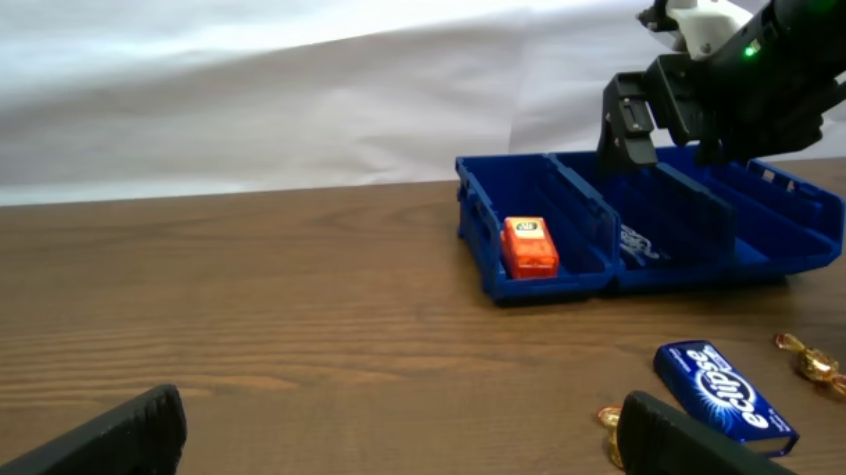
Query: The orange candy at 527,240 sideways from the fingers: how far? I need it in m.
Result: right: 0.099 m
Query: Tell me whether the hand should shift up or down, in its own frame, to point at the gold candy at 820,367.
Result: down
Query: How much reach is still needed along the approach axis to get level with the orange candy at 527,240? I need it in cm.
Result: around 29.0 cm
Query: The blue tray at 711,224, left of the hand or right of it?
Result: right
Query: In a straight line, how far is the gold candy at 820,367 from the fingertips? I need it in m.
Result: around 0.364 m
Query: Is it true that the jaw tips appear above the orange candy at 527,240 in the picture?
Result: no
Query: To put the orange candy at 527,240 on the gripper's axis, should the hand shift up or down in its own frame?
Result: down
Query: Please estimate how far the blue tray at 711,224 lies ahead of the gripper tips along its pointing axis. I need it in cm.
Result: around 29.5 cm
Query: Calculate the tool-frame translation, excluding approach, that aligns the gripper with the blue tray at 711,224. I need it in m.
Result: right: 0.253 m, then down: 0.075 m
